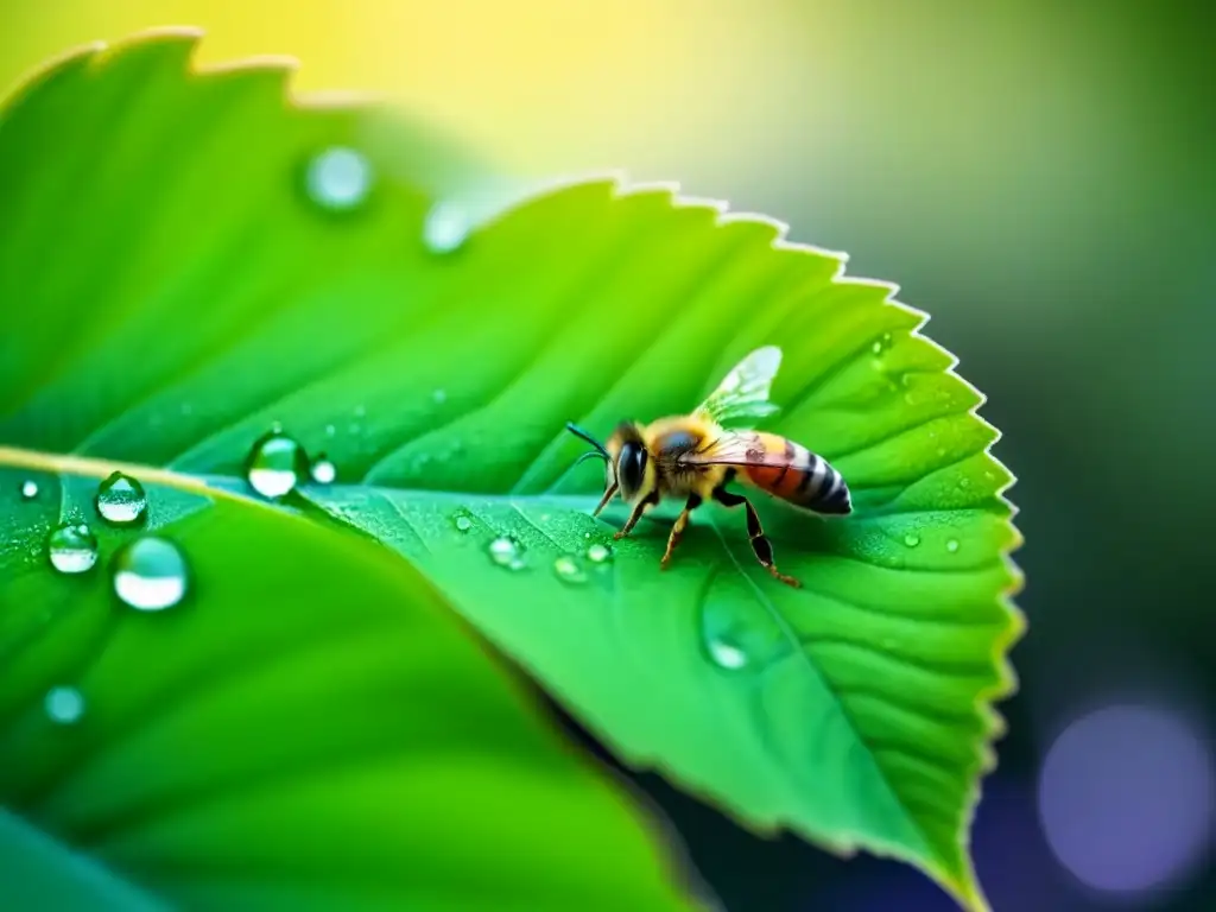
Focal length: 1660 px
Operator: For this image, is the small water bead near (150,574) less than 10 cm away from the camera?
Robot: Yep.
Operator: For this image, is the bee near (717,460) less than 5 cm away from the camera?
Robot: Nope.
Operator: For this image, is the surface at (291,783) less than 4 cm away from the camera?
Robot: Nope.
